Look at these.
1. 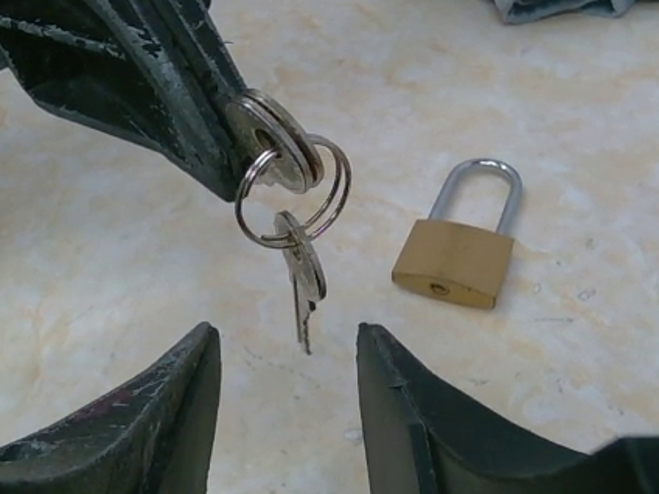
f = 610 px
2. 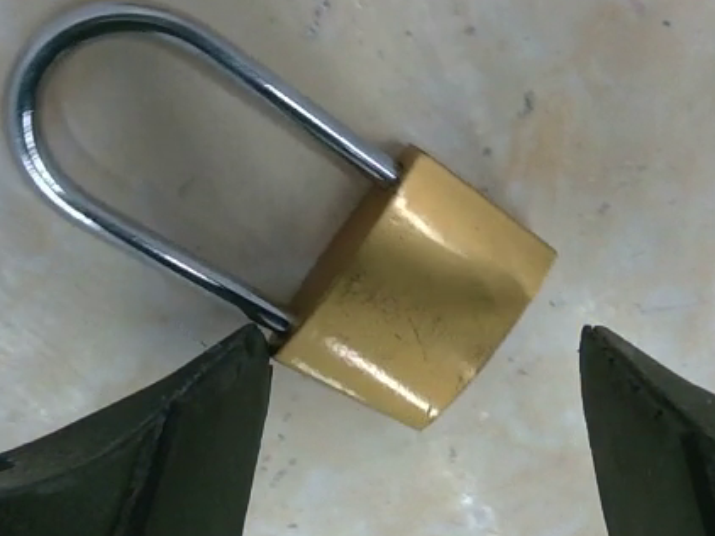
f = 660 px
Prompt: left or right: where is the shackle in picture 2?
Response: left

